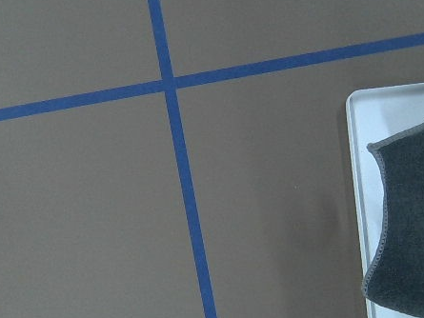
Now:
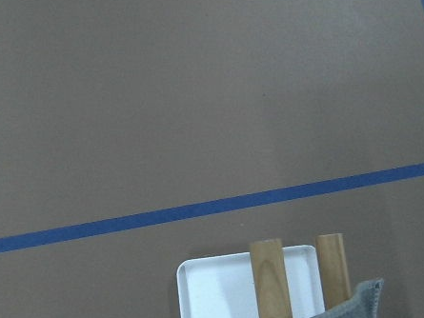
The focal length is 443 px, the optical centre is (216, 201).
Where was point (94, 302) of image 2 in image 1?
[277, 126]
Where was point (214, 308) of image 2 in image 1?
[376, 132]
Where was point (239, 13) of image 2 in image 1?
out of view
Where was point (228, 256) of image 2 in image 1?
[391, 88]
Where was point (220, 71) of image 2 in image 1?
out of view
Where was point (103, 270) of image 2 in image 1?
[284, 100]
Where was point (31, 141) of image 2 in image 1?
out of view
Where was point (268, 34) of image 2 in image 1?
out of view
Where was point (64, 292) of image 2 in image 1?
[253, 117]
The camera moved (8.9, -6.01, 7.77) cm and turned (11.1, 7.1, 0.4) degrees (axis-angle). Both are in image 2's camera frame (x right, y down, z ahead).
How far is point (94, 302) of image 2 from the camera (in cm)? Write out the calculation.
In image 1: (277, 126)
Lens distortion: small
Corrected for the turn = (277, 126) rotated by (-11.1, -7.1, -0.4) degrees = (221, 213)
Disparity in x = 221 - 94 = 127 px
Pixels from centre = 221 - 216 = 5 px
Depth = (focal length * move right - pixels from centre * move ahead) / disparity = (443 * 8.9 - 5 * 7.77) / 127 = (3942.7 - 38.85) / 127 = 3903.85 / 127 = 30.7 cm
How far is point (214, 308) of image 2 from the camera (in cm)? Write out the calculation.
In image 1: (376, 132)
Lens distortion: small
Corrected for the turn = (376, 132) rotated by (-11.1, -7.1, -0.4) degrees = (315, 219)
Disparity in x = 315 - 214 = 101 px
Pixels from centre = 315 - 216 = 99 px
Depth = (focal length * move right - pixels from centre * move ahead) / disparity = (443 * 8.9 - 99 * 7.77) / 101 = (3942.7 - 769.23) / 101 = 3173.47 / 101 = 31.4 cm
